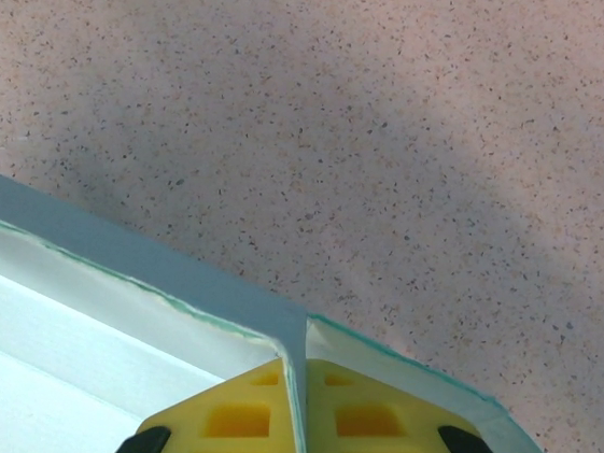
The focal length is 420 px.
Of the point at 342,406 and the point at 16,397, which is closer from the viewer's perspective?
the point at 342,406

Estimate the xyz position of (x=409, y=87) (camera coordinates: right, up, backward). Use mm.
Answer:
(76, 98, -297)

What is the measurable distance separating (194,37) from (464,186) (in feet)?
0.71

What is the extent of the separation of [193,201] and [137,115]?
74 millimetres

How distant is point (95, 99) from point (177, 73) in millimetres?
58

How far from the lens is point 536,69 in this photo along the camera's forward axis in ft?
1.01

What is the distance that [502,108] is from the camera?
29.6 centimetres

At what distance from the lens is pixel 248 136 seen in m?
0.28

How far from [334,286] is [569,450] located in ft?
0.52

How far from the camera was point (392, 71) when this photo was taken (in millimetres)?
300

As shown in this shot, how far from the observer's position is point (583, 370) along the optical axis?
0.25 metres

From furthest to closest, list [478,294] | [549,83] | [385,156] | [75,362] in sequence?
[549,83] → [385,156] → [478,294] → [75,362]

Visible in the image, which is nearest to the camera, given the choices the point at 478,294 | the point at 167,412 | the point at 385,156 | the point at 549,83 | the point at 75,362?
the point at 167,412

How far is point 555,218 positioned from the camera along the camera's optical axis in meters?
0.27

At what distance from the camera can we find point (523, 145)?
0.29 meters

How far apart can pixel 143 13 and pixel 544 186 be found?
12.11 inches

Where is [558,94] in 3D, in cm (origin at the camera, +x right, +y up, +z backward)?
(18.4, 9.5, -30.1)

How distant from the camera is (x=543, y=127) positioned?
0.961 ft

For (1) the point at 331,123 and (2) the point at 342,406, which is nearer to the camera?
(2) the point at 342,406

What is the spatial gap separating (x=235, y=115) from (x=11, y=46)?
16.9 cm

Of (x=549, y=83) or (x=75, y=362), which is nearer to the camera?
(x=75, y=362)

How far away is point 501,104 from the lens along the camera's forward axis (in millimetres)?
297

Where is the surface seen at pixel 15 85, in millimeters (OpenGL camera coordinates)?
(-197, 97, -283)
